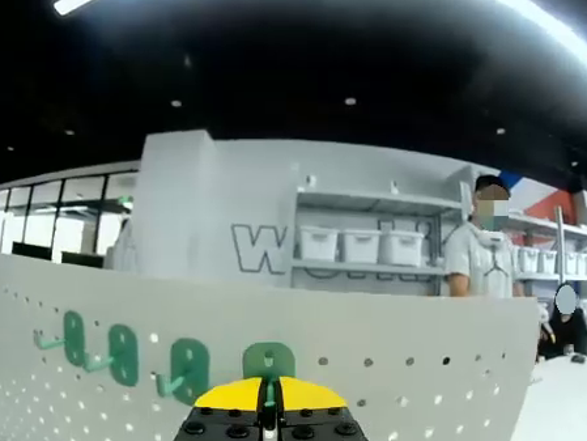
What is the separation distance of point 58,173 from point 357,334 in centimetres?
514.3

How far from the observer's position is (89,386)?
139 millimetres

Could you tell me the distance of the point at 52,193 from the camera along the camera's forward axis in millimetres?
3311

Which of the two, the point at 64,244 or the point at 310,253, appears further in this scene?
the point at 64,244

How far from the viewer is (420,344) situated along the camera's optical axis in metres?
0.14

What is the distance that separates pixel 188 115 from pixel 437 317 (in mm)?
2935

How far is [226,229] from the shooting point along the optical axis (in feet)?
8.96

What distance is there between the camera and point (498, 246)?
3.430 ft

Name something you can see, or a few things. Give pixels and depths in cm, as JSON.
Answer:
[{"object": "person", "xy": [485, 259], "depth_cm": 102.5}, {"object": "pegboard", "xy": [396, 384], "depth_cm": 13.4}]

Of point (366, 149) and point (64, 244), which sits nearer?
point (366, 149)

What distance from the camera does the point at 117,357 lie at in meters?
0.14

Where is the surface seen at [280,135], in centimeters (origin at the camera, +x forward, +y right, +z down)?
(286.2, -12.7, -90.9)

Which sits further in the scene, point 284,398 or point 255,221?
point 255,221

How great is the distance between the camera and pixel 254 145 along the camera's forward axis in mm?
2916

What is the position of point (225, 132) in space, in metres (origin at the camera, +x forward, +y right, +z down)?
(2.854, -0.719, -0.967)

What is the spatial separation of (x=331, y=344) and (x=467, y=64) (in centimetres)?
250.3

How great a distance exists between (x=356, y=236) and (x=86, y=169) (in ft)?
12.87

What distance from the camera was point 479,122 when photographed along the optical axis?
224.2 centimetres
